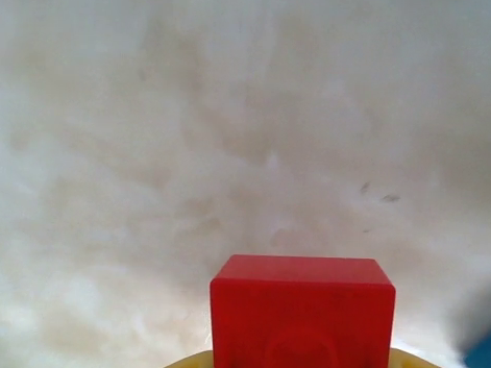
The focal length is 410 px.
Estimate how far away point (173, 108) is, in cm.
14.7
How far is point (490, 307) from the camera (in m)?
0.149
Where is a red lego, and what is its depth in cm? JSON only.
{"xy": [301, 324], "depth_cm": 6.9}
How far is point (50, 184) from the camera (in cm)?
15.0
